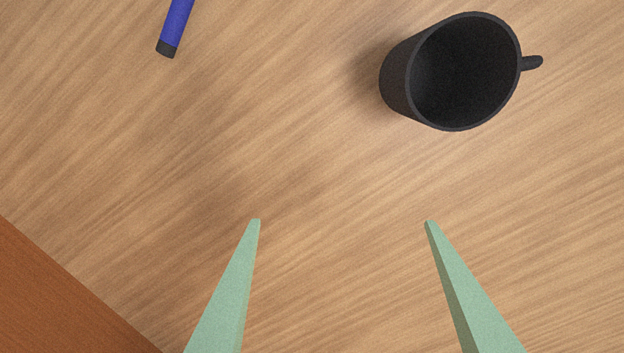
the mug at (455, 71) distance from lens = 273 mm
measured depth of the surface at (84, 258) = 378 mm
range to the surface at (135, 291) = 395 mm
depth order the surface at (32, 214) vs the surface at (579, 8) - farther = The surface at (32, 214)
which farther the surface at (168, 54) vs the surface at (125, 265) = The surface at (125, 265)
